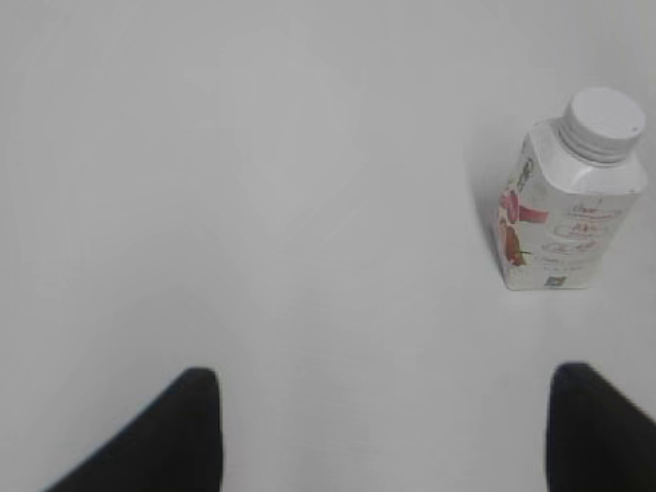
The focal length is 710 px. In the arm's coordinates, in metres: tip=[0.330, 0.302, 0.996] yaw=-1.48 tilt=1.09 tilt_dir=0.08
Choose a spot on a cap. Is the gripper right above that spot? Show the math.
Cap: at (601, 123)
Spot straight below the gripper: below the image
Gap right in the image ≈ 0.106 m
Gap up in the image ≈ 0.197 m
Image right, in the arm's axes = (cos(yaw), sin(yaw)) = (cos(-1.48), sin(-1.48)) = (0.091, -0.996)
Image up, in the arm's axes = (-sin(yaw), cos(yaw)) = (0.996, 0.091)
Move = gap right · image right + gap up · image up = 0.106 · (0.091, -0.996) + 0.197 · (0.996, 0.091) = (0.206, -0.088) m
New position = tip + move = (0.330, 0.302) + (0.206, -0.088) = (0.536, 0.214) m
Length of the move = √(0.206² + (-0.088)²) = 0.224 m
Lined up (within 0.02 m)? 0.224 ≥ 0.02, so no
